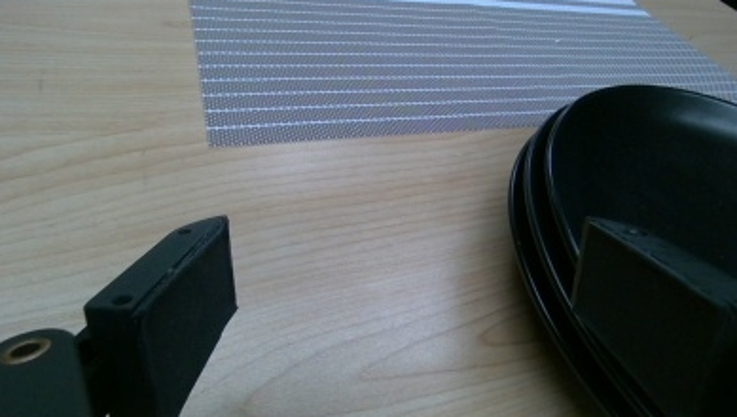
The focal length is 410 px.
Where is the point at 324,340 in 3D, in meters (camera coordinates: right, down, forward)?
(-0.015, 0.047, 0.145)

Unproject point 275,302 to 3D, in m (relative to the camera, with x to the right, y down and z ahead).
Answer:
(-0.034, 0.034, 0.151)

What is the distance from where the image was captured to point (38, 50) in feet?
0.68

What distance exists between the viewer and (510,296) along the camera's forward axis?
0.17 metres

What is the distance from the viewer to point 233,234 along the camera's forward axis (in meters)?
0.17

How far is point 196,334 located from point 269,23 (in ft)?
0.78

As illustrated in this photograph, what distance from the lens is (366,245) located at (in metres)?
0.17

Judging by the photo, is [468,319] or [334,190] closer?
[468,319]

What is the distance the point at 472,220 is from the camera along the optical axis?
0.20 metres

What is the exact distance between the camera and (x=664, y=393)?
71 millimetres

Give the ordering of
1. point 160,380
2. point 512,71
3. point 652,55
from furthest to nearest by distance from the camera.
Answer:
point 652,55, point 512,71, point 160,380

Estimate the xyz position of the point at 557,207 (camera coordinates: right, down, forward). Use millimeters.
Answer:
(65, 0, 141)

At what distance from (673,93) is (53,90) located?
12.09 inches

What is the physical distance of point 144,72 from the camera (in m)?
0.21

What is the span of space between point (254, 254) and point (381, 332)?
0.188 feet

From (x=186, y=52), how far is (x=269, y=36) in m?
0.05

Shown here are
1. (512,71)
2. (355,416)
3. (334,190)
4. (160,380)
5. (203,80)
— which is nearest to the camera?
(160,380)

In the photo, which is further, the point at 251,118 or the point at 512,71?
the point at 512,71

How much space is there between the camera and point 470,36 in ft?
1.03

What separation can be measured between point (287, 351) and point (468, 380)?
6.6cm

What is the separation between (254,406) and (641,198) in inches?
7.31

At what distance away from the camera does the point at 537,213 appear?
0.15 m

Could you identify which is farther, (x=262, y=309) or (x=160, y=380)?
(x=262, y=309)
